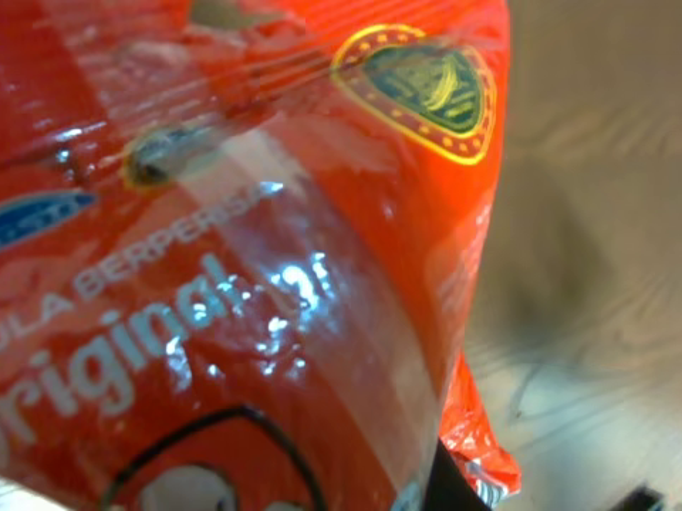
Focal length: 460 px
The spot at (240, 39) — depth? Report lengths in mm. 264 mm.
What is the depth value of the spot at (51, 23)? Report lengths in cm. 22.0 cm.
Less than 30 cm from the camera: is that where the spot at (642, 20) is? No.
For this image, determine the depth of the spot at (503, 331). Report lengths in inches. 15.2 in.
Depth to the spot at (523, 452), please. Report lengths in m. 0.407 m.
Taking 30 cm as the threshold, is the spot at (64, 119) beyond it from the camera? No.
